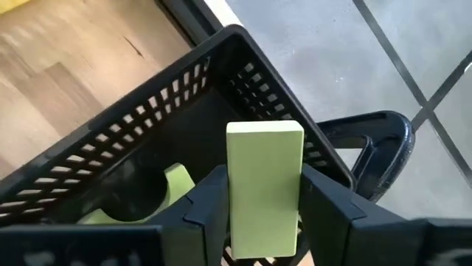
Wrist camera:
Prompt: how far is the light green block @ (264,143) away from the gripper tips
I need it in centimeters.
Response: Right now, the light green block @ (264,143) is 2.4 cm from the gripper tips.

